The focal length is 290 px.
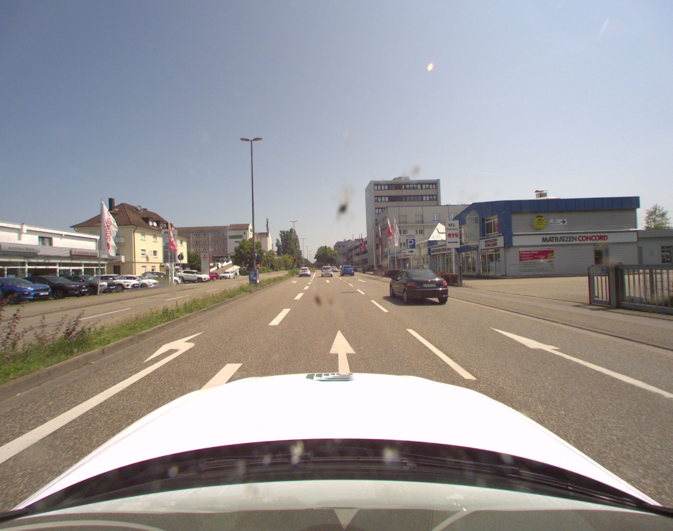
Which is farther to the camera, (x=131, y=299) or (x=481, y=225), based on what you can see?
(x=481, y=225)

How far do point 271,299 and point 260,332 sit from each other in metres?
7.14

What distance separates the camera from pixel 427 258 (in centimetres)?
4228

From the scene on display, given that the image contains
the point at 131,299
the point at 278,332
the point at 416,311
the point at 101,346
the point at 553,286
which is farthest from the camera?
the point at 131,299

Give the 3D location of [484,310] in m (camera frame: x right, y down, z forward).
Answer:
(4.82, 1.45, 9.65)

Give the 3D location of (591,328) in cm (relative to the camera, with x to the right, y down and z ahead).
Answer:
(571, 140, 674)

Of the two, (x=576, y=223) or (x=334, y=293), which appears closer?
(x=334, y=293)

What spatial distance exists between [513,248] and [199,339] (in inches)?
1040

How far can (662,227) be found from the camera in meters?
52.6

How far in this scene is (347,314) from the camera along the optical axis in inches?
358

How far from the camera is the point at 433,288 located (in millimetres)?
10582

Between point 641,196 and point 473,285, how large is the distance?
2079 cm

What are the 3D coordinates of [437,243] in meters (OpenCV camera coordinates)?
(13.60, -2.87, 39.85)

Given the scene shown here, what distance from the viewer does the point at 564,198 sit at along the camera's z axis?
25.3 m

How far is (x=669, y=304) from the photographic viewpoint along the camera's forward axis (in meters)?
7.82

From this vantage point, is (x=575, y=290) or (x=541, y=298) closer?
(x=541, y=298)

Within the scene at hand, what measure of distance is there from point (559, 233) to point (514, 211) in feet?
13.9

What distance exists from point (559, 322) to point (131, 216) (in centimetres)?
5775

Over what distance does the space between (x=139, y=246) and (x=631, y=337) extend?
56243 millimetres

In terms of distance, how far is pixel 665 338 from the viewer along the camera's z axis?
563cm

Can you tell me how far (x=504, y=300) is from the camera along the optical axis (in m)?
11.3

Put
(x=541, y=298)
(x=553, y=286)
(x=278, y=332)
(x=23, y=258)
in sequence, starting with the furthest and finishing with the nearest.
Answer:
(x=23, y=258) → (x=553, y=286) → (x=541, y=298) → (x=278, y=332)

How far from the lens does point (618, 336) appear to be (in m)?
6.05
